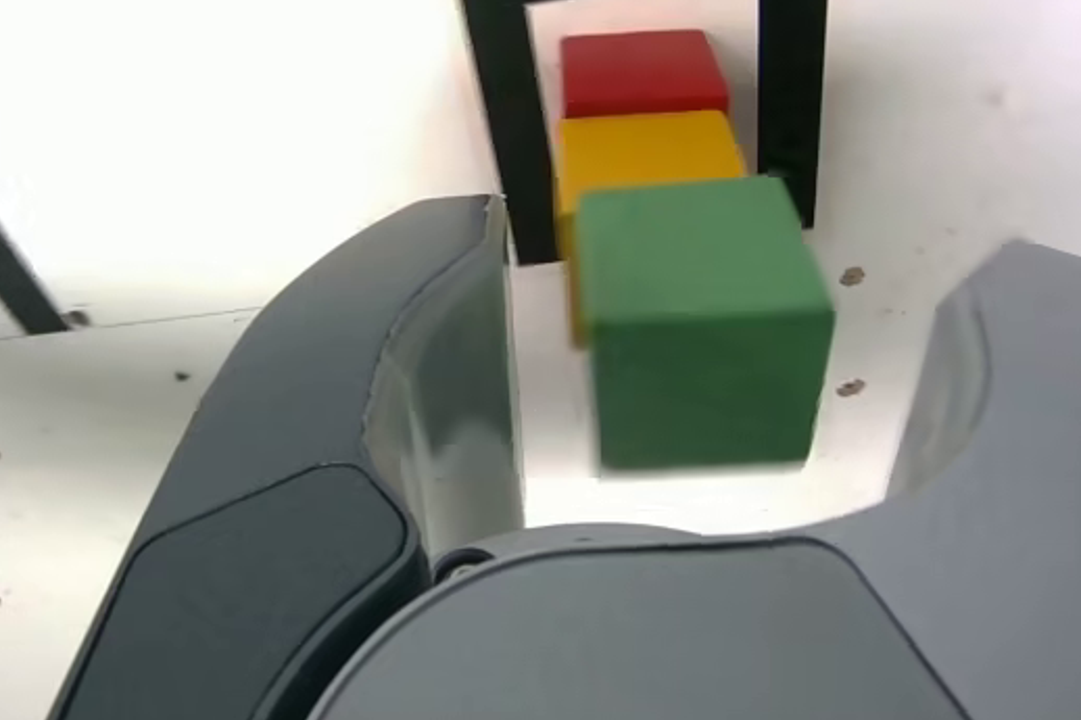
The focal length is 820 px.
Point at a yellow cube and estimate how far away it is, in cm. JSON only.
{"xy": [629, 151], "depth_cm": 18.3}
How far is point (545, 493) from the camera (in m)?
0.355
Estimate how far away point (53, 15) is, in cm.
22.7
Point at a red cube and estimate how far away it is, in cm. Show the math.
Location: (647, 69)
Opposite edges: (562, 75), (720, 71)
Span in pixels = √((720 - 562)² + (75 - 71)²) = 158 px
Actual span ≈ 4.0 cm
Depth = focal length · actual span / span in pixels = 820 · 4.0 / 158 = 20.8 cm
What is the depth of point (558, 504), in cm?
35.9
